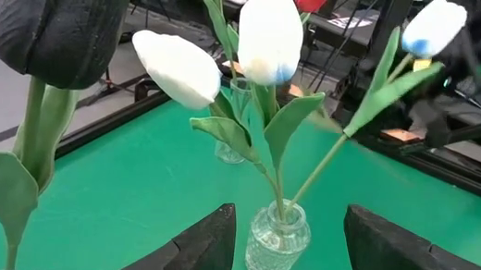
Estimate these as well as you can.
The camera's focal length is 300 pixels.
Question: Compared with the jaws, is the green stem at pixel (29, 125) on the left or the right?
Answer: left

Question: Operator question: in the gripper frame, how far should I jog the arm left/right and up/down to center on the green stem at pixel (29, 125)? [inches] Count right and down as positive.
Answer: -3.9, -1.3

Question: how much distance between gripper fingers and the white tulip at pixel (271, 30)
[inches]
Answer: 3.5

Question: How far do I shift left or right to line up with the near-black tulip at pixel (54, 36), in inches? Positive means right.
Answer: -2.8

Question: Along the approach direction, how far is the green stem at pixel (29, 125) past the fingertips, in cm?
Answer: 1.9

